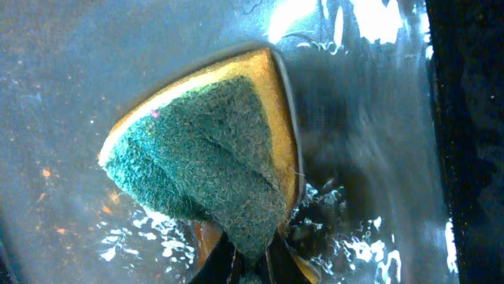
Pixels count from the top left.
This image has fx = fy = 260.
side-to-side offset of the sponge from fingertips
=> left: 1.5 centimeters
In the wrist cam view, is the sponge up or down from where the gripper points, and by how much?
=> up: 3.6 centimeters
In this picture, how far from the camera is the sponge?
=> around 7.5 centimeters
